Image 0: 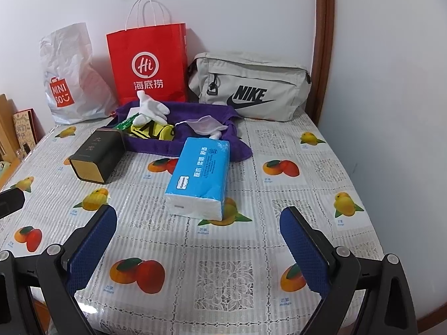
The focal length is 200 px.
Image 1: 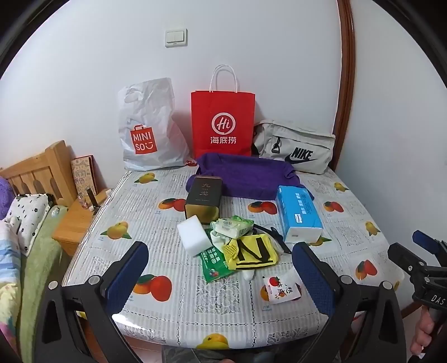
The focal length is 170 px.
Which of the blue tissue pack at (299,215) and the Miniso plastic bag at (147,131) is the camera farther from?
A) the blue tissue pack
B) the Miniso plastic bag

B)

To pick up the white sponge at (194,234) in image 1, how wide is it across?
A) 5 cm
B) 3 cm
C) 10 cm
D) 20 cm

A)

